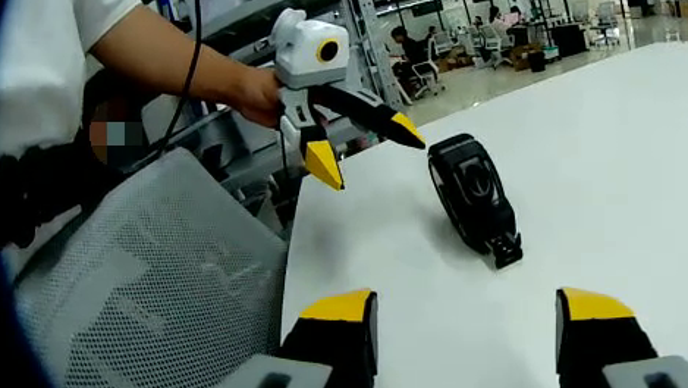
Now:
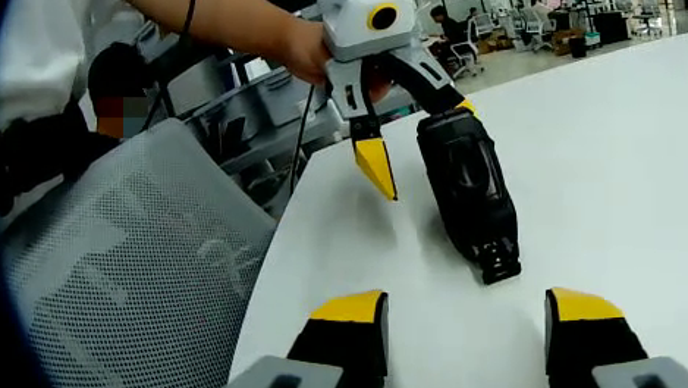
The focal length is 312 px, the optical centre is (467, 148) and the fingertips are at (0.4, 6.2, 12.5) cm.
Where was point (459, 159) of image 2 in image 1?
[473, 175]
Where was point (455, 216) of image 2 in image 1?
[468, 220]
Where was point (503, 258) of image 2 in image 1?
[509, 247]
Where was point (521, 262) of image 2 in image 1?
[522, 249]
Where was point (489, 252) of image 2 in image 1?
[496, 244]
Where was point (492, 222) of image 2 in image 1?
[498, 221]
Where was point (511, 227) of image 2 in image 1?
[511, 224]
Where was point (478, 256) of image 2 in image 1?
[490, 248]
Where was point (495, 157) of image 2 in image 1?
[495, 172]
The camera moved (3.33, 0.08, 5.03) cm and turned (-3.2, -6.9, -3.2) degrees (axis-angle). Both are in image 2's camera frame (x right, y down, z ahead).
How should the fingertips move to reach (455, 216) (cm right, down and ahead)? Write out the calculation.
In image 1: (468, 220)
Lens distortion: small
Corrected for the turn = (468, 220) rotated by (3.2, 6.9, 3.2) degrees = (502, 203)
Parallax in x = 502 - 455 = 47 px
Pixels from centre = 502 - 467 = 35 px
Depth = (focal length * move right - pixels from centre * move ahead) / parallax = (312 * 3.33 - 35 * 5.03) / 47 = (1038.96 - 176.05) / 47 = 862.91 / 47 = 18.4 cm
Right of the camera = (x - centre x) * depth / focal length = (455 - 467) * 18.4 / 312 = -0.7 cm
Down from the camera = (y - centre y) * depth / focal length = (216 - 148) * 18.4 / 312 = 4.0 cm
From the fingertips = (right, down, depth) - fingertips = (-0.7, 4.0, 18.4) - (0.4, 6.2, 12.5) = (-1.1, -2.2, 5.9) cm
Would closing now pinch that exact spot? no
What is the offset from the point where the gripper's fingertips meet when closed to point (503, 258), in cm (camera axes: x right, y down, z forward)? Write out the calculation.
In image 1: (509, 247)
Lens distortion: small
Corrected for the turn = (509, 247) rotated by (3.2, 6.9, 3.2) degrees = (542, 233)
Parallax in x = 542 - 503 = 39 px
Pixels from centre = 542 - 467 = 75 px
Depth = (focal length * move right - pixels from centre * move ahead) / parallax = (312 * 3.33 - 75 * 5.03) / 39 = (1038.96 - 377.25) / 39 = 661.71 / 39 = 17.0 cm
Right of the camera: about 2.0 cm
Down from the camera: about 6.3 cm
From the fingertips = (right, down, depth) - fingertips = (2.0, 6.3, 17.0) - (0.4, 6.2, 12.5) = (1.6, 0.1, 4.5) cm
Would closing now pinch that exact spot? no
